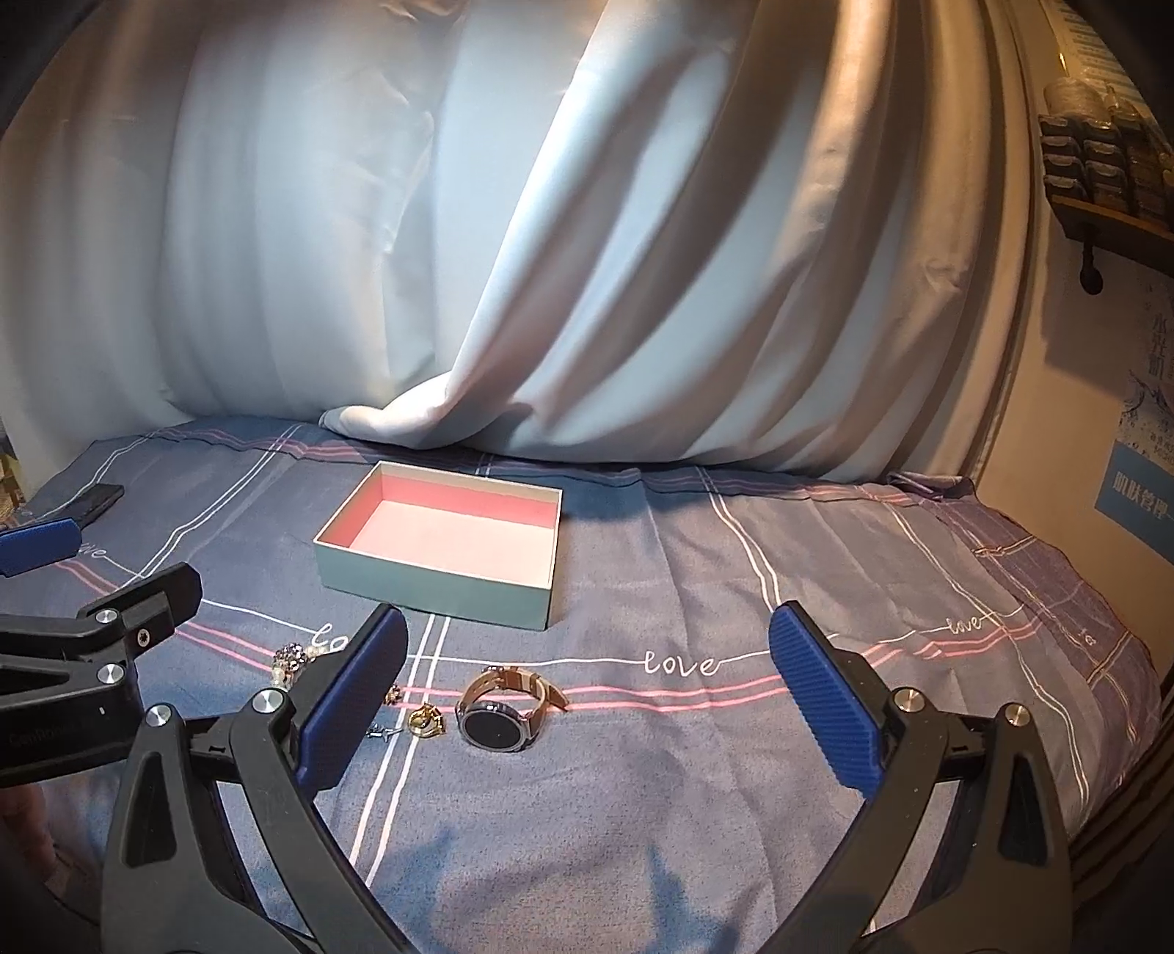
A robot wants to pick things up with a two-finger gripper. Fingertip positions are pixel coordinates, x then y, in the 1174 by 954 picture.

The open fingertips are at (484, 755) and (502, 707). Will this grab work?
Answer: Yes

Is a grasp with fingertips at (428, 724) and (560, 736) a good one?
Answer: Yes

